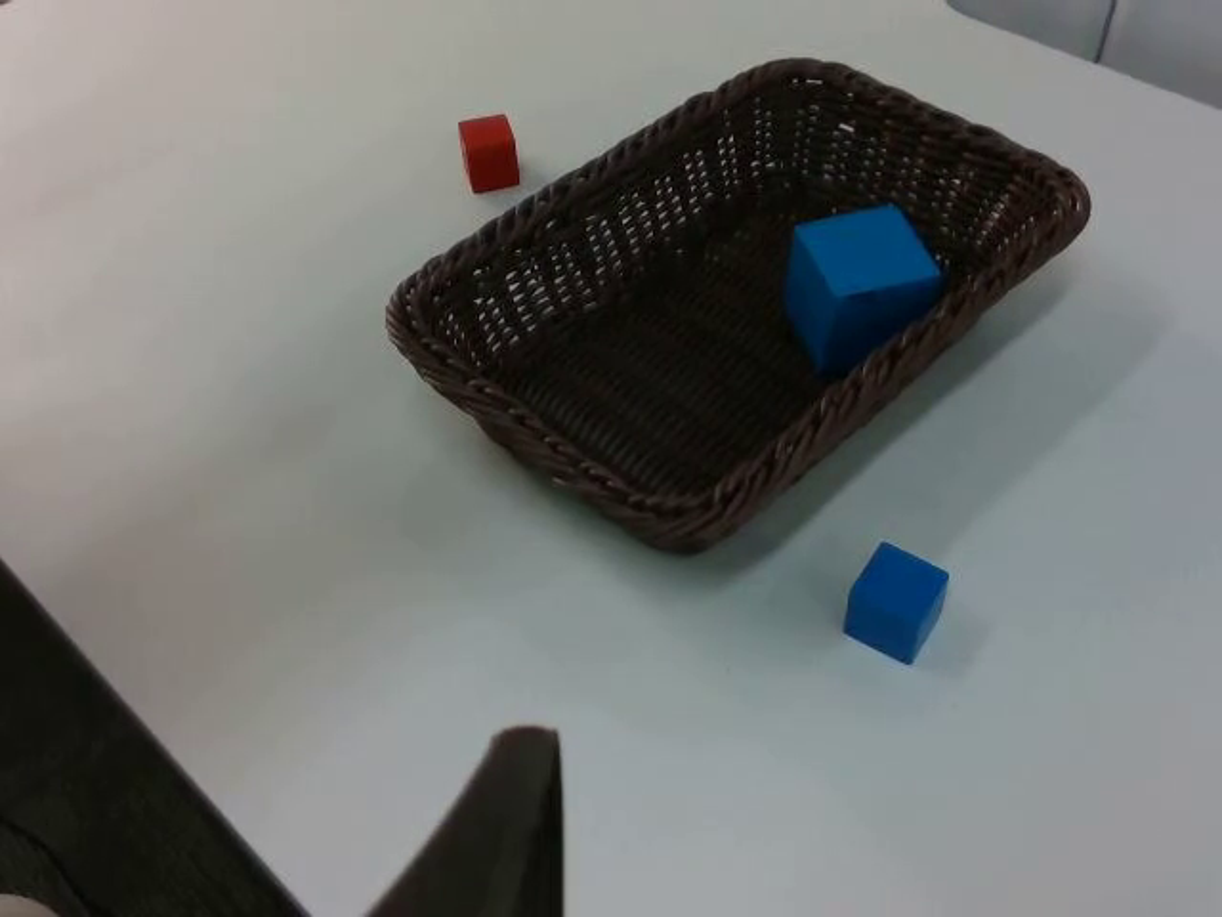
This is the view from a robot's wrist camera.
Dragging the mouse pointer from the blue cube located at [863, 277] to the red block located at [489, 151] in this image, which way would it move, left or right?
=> left
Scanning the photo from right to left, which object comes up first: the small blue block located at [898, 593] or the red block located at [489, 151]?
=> the small blue block
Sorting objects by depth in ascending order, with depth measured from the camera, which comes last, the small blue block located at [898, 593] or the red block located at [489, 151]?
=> the red block
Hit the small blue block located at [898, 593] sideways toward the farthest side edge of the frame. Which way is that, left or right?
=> left
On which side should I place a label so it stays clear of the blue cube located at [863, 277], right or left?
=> left
